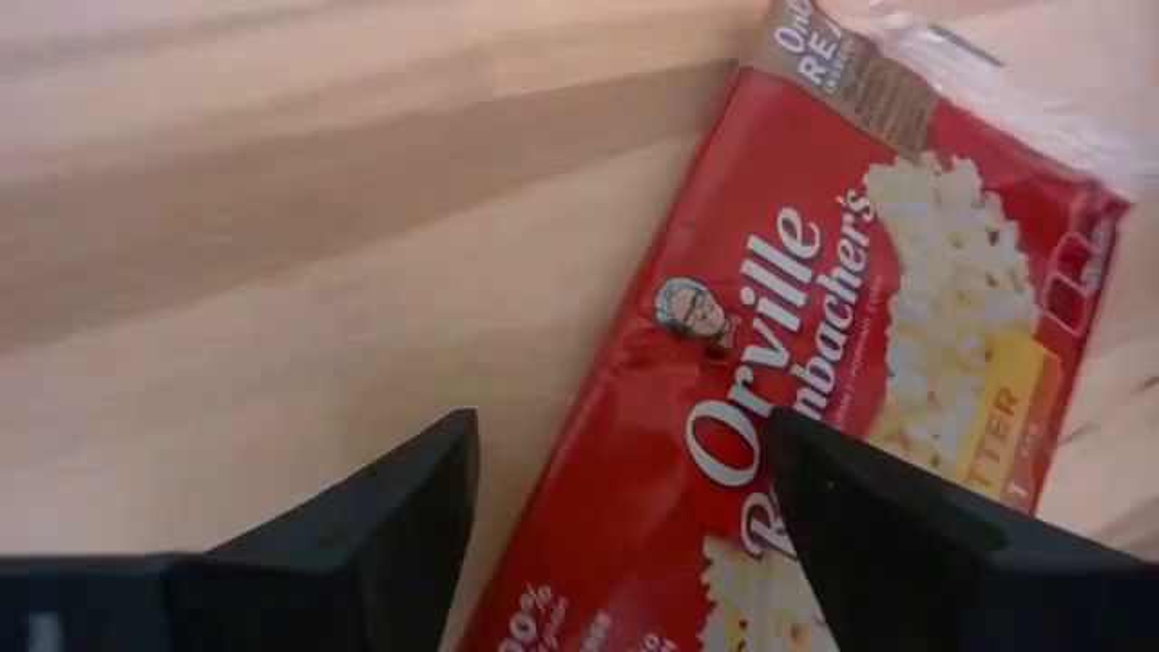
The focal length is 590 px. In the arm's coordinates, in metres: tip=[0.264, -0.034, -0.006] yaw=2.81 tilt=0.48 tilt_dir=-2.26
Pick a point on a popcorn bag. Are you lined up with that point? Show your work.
Popcorn bag: at (866, 288)
Going straight down, the gripper lands at: (633, 430)
Gap right in the image: about 0.049 m
Gap up in the image: about 0.027 m
Image right, in the arm's axes = (cos(yaw), sin(yaw)) = (cos(2.81), sin(2.81)) = (-0.946, 0.326)
Image up, in the arm's axes = (-sin(yaw), cos(yaw)) = (-0.326, -0.946)
Move = gap right * image right + gap up * image up = 0.049 * (-0.946, 0.326) + 0.027 * (-0.326, -0.946) = (-0.055, -0.010) m
Goal = tip + move = (0.264, -0.034) + (-0.055, -0.010) = (0.209, -0.044) m
Distance to move = sqrt((-0.055)^2 + (-0.010)^2) = 0.056 m
Lined up (within 0.02 m)? 0.056 >= 0.02, so no
